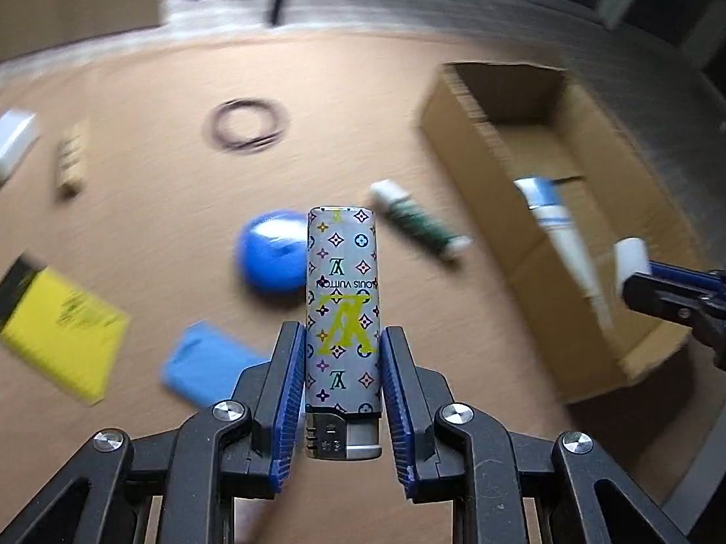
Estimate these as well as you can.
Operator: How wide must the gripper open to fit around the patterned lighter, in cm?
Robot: 2.2cm.
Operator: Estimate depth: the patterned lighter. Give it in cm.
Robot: 11.0cm.
